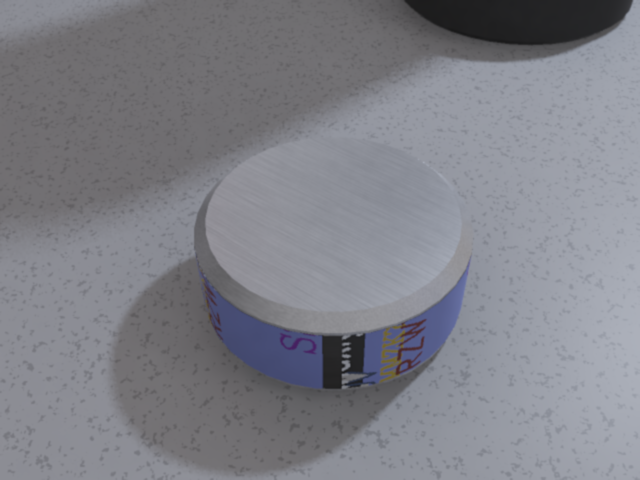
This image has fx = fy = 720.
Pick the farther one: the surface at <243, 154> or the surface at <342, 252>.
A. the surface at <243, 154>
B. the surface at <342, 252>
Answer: A
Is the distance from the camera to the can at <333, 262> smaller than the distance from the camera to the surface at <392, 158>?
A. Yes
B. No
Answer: A
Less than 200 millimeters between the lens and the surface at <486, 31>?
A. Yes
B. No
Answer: B
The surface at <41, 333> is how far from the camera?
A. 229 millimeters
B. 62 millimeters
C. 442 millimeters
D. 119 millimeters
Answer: A
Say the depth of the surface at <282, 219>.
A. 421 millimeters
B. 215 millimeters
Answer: B
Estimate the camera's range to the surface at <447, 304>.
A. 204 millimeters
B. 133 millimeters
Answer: A
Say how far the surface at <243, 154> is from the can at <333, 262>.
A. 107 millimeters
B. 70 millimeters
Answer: A
